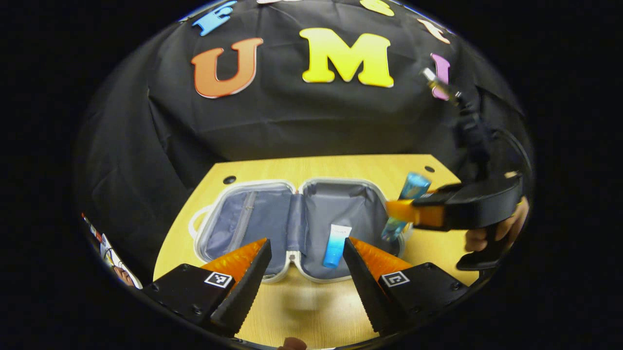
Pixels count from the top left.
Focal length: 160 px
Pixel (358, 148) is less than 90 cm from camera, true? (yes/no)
Yes

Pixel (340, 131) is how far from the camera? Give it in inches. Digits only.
22.8

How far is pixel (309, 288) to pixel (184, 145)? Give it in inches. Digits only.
32.2

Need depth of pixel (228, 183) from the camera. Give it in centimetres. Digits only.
51.0

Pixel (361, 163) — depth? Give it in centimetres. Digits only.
63.1

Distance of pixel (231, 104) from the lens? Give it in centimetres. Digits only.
48.5

